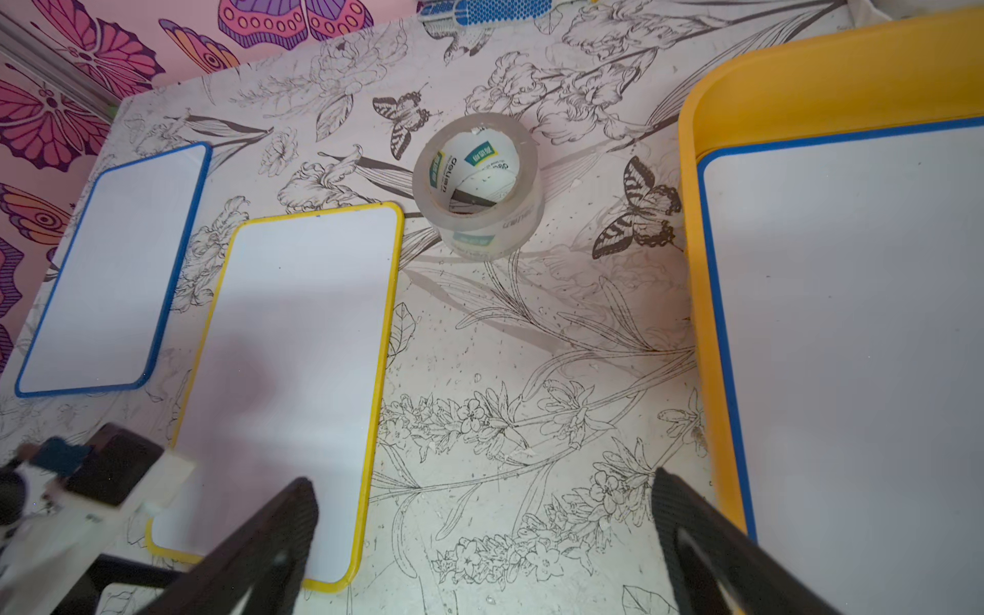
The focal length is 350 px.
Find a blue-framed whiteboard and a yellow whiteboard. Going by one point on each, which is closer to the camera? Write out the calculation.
Blue-framed whiteboard: at (117, 267), depth ≈ 43.3 cm
Yellow whiteboard: at (298, 346), depth ≈ 32.3 cm
Depths: 32.3 < 43.3
Answer: yellow whiteboard
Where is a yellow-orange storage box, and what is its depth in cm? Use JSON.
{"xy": [798, 80], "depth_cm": 21.5}
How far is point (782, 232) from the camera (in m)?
0.21
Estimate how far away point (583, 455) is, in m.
0.23
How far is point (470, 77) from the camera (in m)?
0.37
